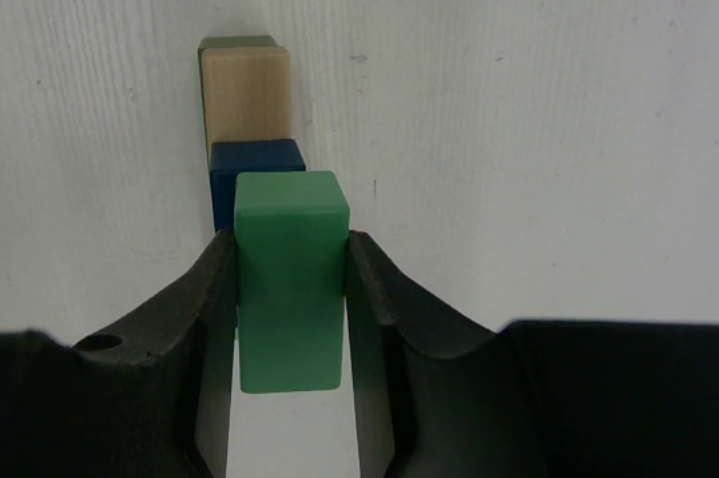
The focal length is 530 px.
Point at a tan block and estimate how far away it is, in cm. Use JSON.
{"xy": [245, 80], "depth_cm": 17.7}
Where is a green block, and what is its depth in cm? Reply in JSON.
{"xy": [293, 216], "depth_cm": 13.1}
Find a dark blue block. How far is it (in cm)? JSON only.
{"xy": [233, 158], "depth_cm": 16.6}
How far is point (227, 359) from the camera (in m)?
0.090
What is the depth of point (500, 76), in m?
0.233
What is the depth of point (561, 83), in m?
0.238
